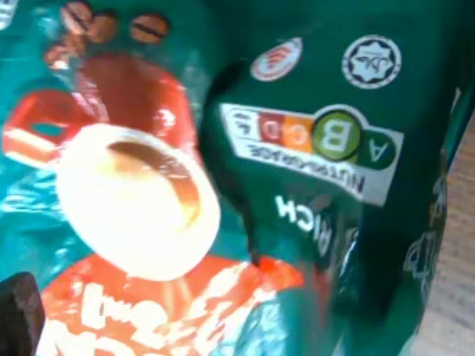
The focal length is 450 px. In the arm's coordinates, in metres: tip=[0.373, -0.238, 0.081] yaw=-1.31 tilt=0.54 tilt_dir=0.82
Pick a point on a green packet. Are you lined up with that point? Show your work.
Green packet: at (197, 99)
Going straight down, the gripper lands at: (299, 260)
Offset right in the image: about -0.025 m
Offset up in the image: about 0.044 m
Image right, in the arm's axes = (cos(yaw), sin(yaw)) = (cos(-1.31), sin(-1.31)) = (0.258, -0.966)
Image up, in the arm's axes = (-sin(yaw), cos(yaw)) = (0.966, 0.258)
Move = offset right * image right + offset up * image up = -0.025 * (0.258, -0.966) + 0.044 * (0.966, 0.258) = (0.036, 0.036) m
Goal = tip + move = (0.373, -0.238) + (0.036, 0.036) = (0.409, -0.202) m
Length of the move = sqrt(0.036^2 + 0.036^2) = 0.051 m
Lined up (within 0.02 m)? 0.051 >= 0.02, so no
